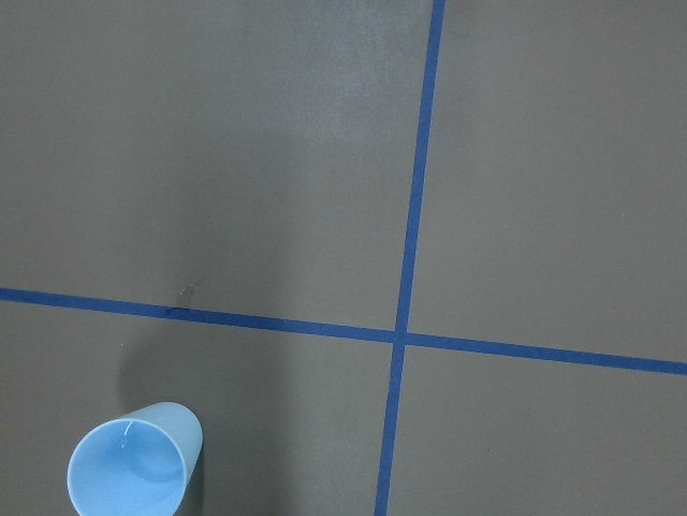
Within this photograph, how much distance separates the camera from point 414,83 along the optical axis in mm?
418

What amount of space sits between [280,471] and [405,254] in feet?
0.67

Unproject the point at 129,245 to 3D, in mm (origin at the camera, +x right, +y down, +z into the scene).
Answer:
(-176, -9, 406)

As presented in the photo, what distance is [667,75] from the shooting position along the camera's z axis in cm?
42.5

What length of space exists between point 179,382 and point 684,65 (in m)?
0.51

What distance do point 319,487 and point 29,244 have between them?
30.9cm

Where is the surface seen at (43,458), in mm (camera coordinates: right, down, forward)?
(-244, 164, 401)

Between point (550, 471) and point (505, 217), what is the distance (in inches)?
8.46

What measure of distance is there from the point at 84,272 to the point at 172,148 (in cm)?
12.4

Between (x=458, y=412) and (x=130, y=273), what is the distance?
29.4 centimetres

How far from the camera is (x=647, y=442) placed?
0.42 meters

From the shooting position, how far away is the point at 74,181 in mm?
407

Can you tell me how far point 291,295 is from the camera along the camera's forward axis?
41.0 centimetres

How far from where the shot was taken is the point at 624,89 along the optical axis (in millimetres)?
423

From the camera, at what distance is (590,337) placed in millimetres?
417

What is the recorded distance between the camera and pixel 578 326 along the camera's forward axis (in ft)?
1.37

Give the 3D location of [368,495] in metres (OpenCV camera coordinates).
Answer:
(0.021, 0.196, 0.407)

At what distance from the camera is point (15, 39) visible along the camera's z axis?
409 millimetres
